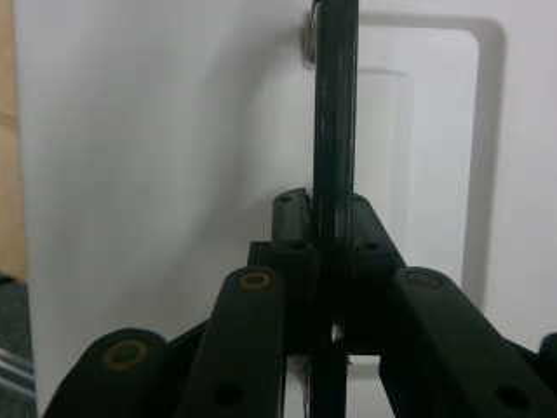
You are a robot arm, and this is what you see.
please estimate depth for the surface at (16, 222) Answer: 0.215m
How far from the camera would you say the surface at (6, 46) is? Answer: 0.197m
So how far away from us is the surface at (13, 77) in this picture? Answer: 0.200m
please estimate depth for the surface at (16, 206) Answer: 0.214m
